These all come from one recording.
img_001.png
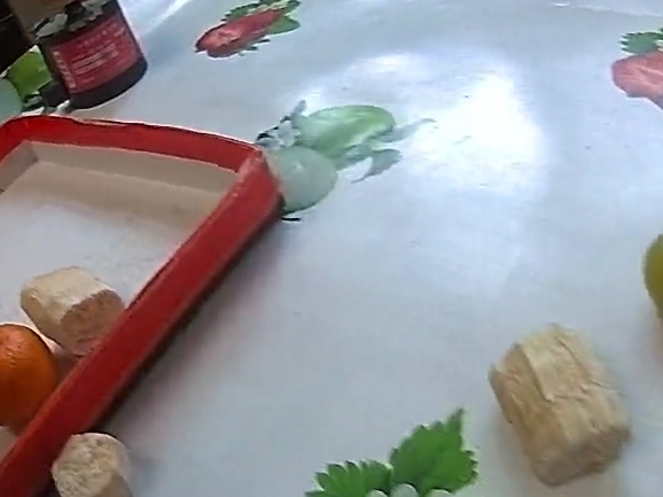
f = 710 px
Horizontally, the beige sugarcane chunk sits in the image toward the right.
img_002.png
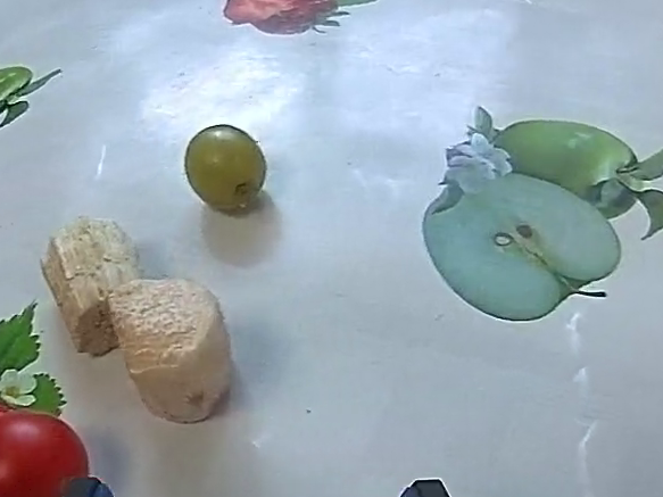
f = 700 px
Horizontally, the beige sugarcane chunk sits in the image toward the left.
